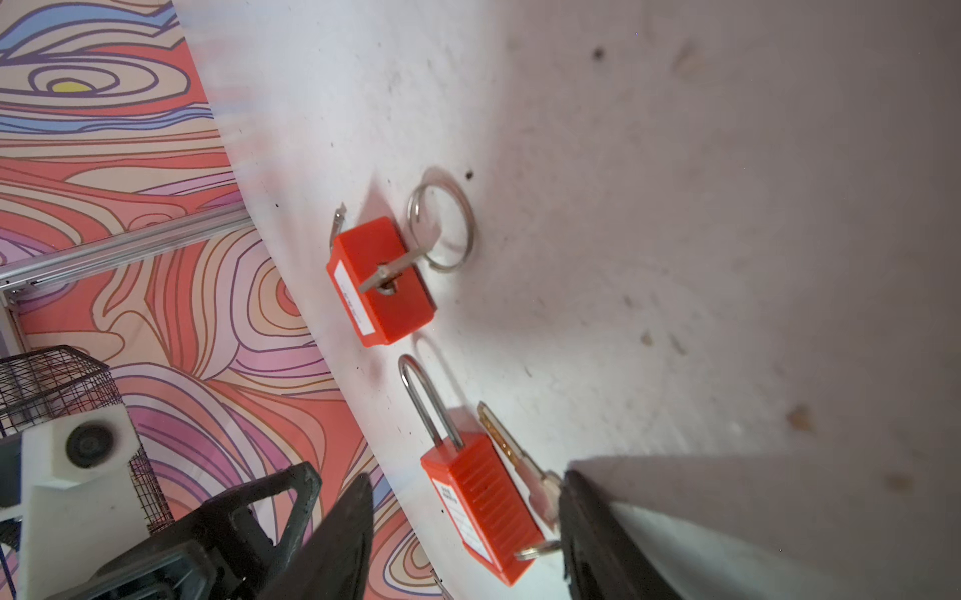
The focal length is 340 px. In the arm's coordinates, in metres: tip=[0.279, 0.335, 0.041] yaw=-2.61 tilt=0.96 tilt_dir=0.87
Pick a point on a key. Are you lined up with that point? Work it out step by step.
Key: at (542, 482)
Where the gripper would land if lowered straight down: (525, 432)
Error right in the image ≈ 0.012 m
Error up in the image ≈ -0.014 m
Image right, in the arm's axes = (cos(yaw), sin(yaw)) = (cos(-2.61), sin(-2.61)) = (-0.862, -0.507)
Image up, in the arm's axes = (-sin(yaw), cos(yaw)) = (0.507, -0.862)
Move = error right × image right + error up × image up = 0.012 × (-0.862, -0.507) + (-0.014) × (0.507, -0.862) = (-0.017, 0.006) m
Goal = tip + move = (0.279, 0.335) + (-0.017, 0.006) = (0.262, 0.341) m
Length of the move = √((-0.017)² + 0.006²) = 0.018 m
Lined up (within 0.02 m)? 0.018 < 0.02, so yes
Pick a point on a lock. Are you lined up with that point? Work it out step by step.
Lock: at (462, 463)
Where the gripper would land if lowered straight down: (525, 432)
Error right in the image ≈ -0.012 m
Error up in the image ≈ -0.025 m
Image right, in the arm's axes = (cos(yaw), sin(yaw)) = (cos(-2.61), sin(-2.61)) = (-0.862, -0.507)
Image up, in the arm's axes = (-sin(yaw), cos(yaw)) = (0.507, -0.862)
Move = error right × image right + error up × image up = -0.012 × (-0.862, -0.507) + (-0.025) × (0.507, -0.862) = (-0.002, 0.028) m
Goal = tip + move = (0.279, 0.335) + (-0.002, 0.028) = (0.277, 0.363) m
Length of the move = √((-0.002)² + 0.028²) = 0.028 m
Lined up (within 0.02 m)? 0.028 ≥ 0.02, so no
